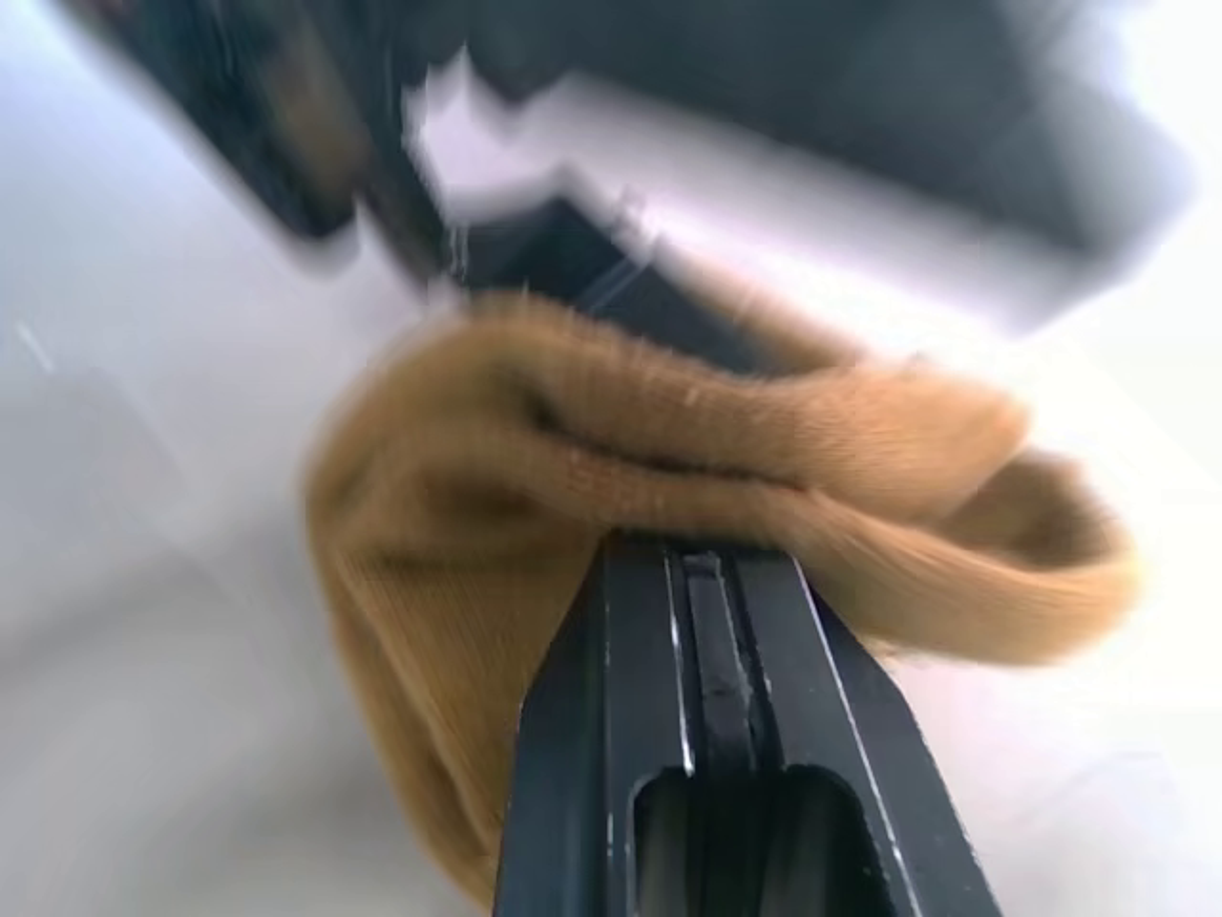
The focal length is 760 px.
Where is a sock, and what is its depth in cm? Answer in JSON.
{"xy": [631, 459], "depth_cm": 8.1}
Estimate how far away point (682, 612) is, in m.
0.07
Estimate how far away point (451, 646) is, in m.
0.09
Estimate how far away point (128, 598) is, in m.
0.13
